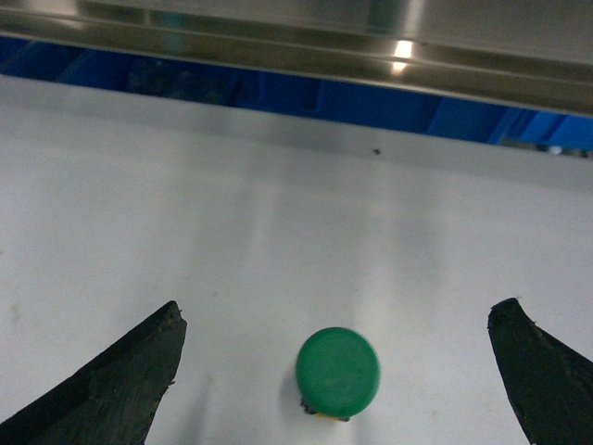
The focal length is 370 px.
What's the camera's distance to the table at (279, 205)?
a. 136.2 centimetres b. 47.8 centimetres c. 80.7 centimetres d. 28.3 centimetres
d. 28.3 centimetres

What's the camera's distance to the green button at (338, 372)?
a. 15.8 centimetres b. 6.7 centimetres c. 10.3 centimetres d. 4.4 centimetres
a. 15.8 centimetres

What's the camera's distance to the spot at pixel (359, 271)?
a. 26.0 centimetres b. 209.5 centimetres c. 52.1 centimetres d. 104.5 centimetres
a. 26.0 centimetres

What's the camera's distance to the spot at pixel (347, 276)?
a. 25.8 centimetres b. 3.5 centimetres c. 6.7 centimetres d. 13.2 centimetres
a. 25.8 centimetres

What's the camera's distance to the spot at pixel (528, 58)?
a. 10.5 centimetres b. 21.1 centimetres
b. 21.1 centimetres

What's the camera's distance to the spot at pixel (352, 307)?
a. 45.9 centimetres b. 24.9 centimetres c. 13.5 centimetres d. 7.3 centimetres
b. 24.9 centimetres

